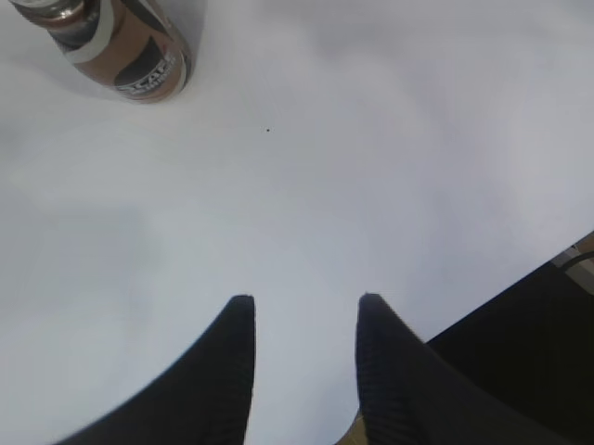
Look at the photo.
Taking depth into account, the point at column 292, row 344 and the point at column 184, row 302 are eighty-five millimetres apart.
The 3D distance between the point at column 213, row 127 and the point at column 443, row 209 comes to one hundred seventy-six millimetres.
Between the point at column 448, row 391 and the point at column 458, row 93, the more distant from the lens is the point at column 458, row 93.
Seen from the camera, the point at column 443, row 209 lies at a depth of three hundred thirty-two millimetres.
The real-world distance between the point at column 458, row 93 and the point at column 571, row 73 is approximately eighty millimetres.
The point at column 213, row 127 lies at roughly three hundred twenty-eight millimetres from the camera.
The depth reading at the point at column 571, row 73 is three hundred twenty-seven millimetres.
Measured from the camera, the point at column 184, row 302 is three hundred thirty-four millimetres away.
